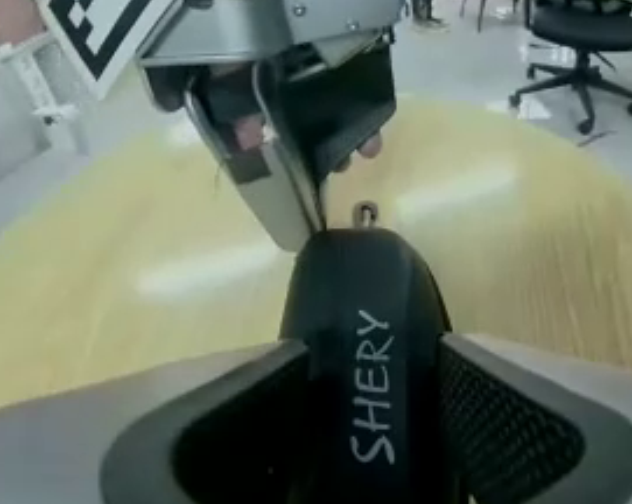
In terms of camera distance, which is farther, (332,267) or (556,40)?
(556,40)

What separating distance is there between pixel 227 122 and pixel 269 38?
0.050 m

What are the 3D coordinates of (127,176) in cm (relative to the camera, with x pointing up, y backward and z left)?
(6.8, -33.5, 19.0)

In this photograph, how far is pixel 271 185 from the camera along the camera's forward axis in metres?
0.165

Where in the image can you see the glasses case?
(360, 309)

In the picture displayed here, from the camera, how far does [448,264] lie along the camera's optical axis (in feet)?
0.655

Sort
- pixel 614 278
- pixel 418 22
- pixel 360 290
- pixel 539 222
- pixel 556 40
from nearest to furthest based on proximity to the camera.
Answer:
pixel 360 290, pixel 614 278, pixel 539 222, pixel 556 40, pixel 418 22

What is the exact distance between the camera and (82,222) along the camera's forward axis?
0.299 m

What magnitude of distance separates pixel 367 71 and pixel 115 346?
216 millimetres

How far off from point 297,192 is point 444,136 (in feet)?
0.556

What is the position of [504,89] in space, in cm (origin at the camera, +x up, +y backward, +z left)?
(85.5, -159.6, -102.5)

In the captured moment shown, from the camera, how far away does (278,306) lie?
0.202 meters

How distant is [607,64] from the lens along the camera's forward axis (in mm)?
1504

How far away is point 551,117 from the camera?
4.450ft

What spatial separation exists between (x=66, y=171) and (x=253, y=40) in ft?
4.127

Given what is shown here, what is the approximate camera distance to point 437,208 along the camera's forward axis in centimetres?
22.7

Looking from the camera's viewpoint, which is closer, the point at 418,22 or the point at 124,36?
the point at 124,36

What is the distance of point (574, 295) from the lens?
163mm
